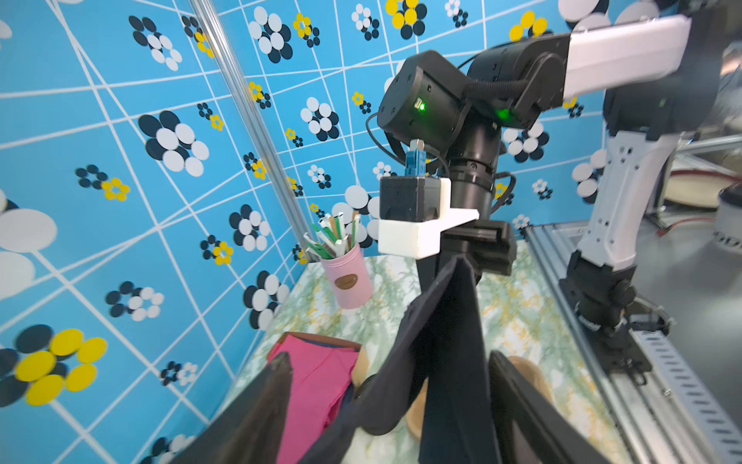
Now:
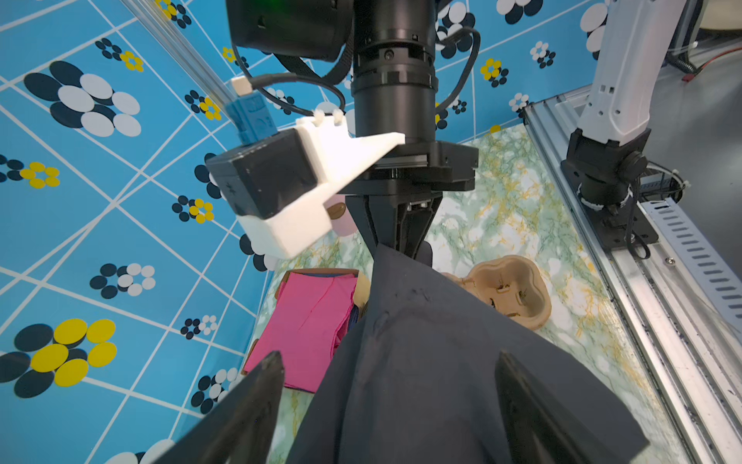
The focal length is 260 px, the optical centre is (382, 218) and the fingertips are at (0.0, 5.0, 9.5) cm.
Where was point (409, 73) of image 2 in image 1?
[484, 180]
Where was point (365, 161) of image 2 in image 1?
[457, 221]
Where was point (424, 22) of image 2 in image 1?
[492, 154]
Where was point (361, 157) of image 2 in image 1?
[453, 218]
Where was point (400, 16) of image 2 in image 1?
[478, 146]
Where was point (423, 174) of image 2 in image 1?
[481, 247]
